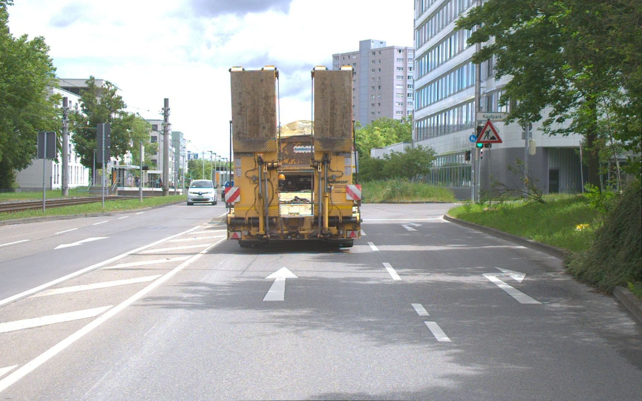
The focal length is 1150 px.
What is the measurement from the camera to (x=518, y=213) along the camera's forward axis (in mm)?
30124

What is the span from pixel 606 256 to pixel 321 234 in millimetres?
6487

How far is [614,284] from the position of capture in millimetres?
14448

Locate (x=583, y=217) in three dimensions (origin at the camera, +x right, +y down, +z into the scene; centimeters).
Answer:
(588, 46, 2547)

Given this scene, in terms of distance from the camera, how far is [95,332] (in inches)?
419

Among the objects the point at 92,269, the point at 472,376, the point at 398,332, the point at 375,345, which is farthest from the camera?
the point at 92,269

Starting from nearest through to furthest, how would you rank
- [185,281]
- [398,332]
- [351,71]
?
[398,332] < [185,281] < [351,71]

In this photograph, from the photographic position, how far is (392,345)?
1015 cm

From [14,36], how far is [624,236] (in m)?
62.8

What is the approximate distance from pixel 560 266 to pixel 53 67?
65.2 meters

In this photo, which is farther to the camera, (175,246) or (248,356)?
(175,246)

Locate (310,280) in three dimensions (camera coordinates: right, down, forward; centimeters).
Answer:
(-12, 115, 1572)

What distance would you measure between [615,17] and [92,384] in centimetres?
851

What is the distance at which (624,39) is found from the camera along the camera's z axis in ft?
42.8

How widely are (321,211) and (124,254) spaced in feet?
12.1

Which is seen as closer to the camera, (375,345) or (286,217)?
(375,345)

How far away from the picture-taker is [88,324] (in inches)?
440

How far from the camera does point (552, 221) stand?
25.8 metres

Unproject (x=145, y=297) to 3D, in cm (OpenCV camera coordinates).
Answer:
(-204, 119, 1350)

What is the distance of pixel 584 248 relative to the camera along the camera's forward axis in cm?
1915

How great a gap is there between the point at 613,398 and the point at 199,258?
12166 millimetres

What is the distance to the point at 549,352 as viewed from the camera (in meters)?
9.90

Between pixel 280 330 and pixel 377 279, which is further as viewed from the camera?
pixel 377 279
